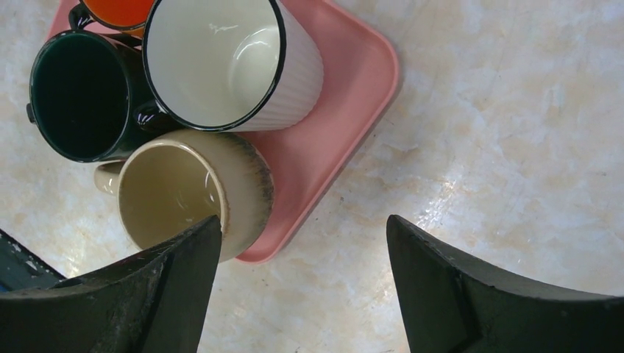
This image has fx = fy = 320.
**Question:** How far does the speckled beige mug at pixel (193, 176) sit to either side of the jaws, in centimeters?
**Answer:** left: 8.7 cm

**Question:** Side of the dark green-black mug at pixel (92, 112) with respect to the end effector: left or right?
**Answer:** left

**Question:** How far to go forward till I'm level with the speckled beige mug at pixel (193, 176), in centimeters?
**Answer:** approximately 7.9 cm

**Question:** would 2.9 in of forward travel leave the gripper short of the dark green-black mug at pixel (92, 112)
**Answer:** yep

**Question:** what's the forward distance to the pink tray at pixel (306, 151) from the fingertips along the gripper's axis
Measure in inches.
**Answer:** approximately 4.3 in

